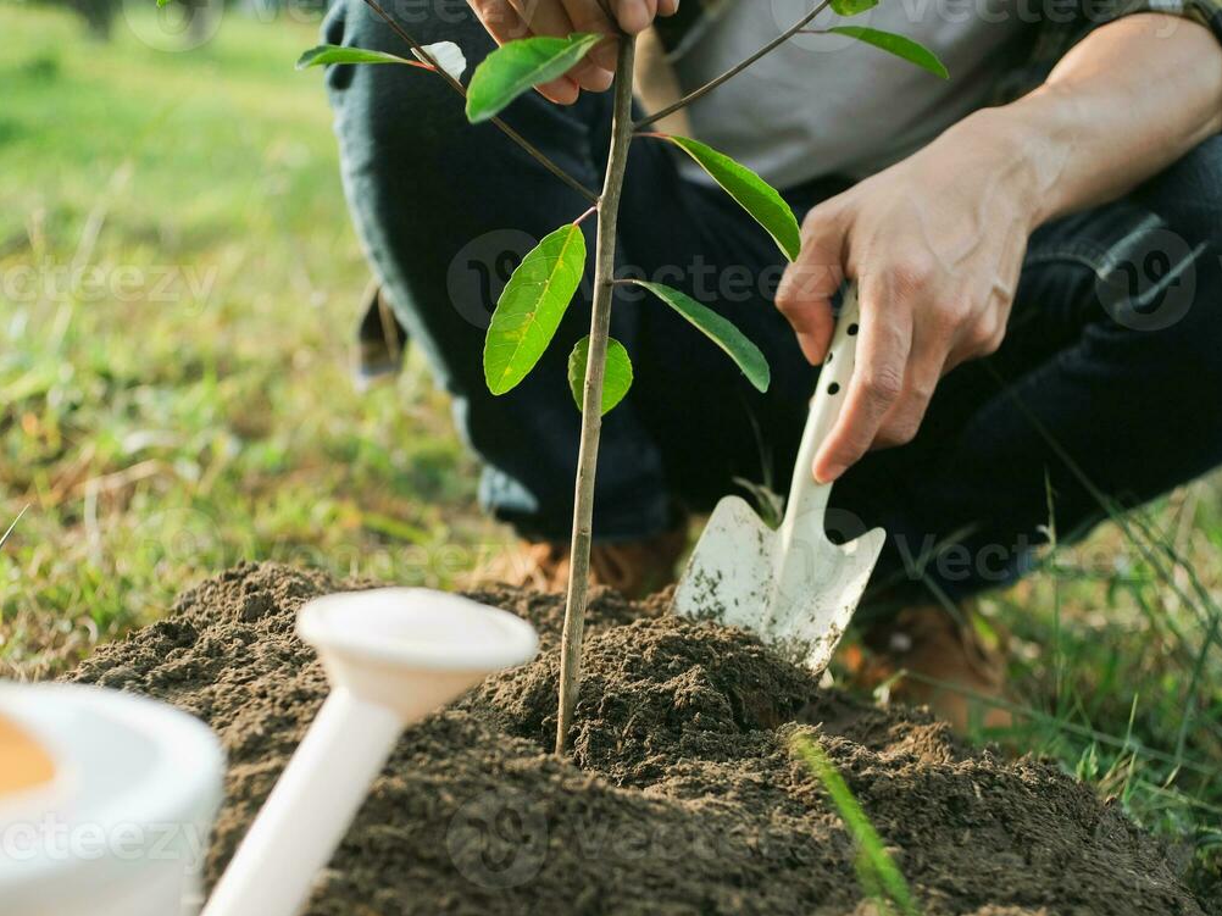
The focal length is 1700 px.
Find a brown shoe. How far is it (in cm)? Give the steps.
Location: (601, 564)
Edges: (471, 573), (681, 558)
Span in the image = √((681 - 471)² + (573 - 558)²) = 211 px
Physical span ≈ 11.4 cm
Distance from the camera = focal length × physical span / span in the image = 1700 × 11.4 / 211 = 91.8 cm
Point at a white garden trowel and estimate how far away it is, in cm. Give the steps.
Location: (787, 554)
Edges: (761, 637), (855, 289)
Span in the image = √((855 - 761)² + (637 - 289)²) = 360 px
Physical span ≈ 15.5 cm
Distance from the camera = focal length × physical span / span in the image = 1700 × 15.5 / 360 = 73.2 cm
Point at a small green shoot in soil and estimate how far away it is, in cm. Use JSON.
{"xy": [905, 911], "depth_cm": 53.5}
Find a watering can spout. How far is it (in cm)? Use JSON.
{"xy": [333, 780], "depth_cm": 46.7}
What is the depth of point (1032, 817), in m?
0.595
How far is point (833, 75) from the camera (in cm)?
85.5
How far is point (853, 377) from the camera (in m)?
0.688
